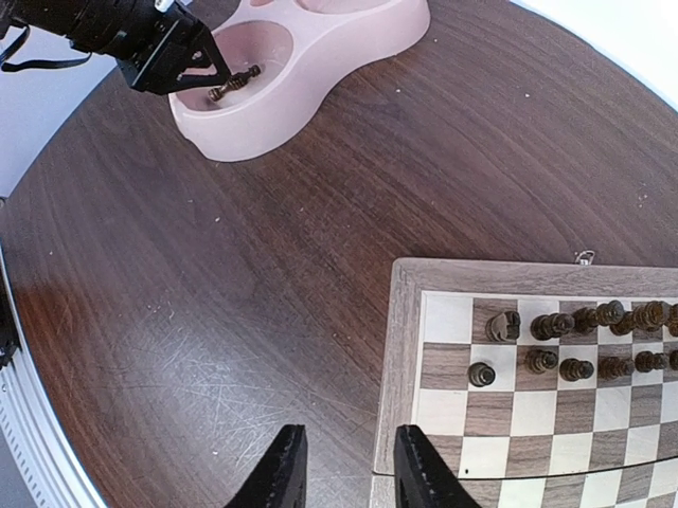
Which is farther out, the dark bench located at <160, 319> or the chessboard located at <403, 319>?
dark bench
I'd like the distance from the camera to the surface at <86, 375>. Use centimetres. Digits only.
28.0
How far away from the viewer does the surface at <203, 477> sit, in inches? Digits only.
9.3
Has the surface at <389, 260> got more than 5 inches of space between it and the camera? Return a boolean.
true
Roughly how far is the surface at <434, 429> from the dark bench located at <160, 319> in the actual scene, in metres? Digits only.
0.237
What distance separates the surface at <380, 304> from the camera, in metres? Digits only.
0.255
